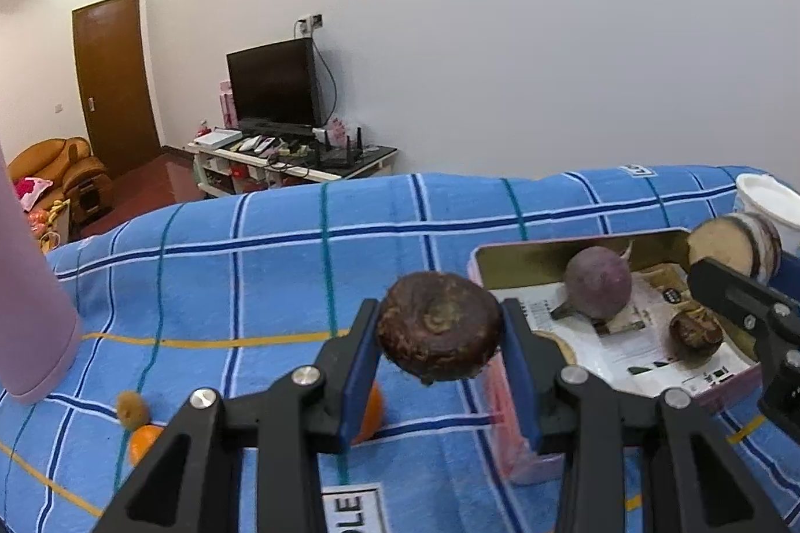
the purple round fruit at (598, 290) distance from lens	22 centimeters
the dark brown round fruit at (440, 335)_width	4 centimeters
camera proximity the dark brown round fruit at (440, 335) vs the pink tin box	the dark brown round fruit
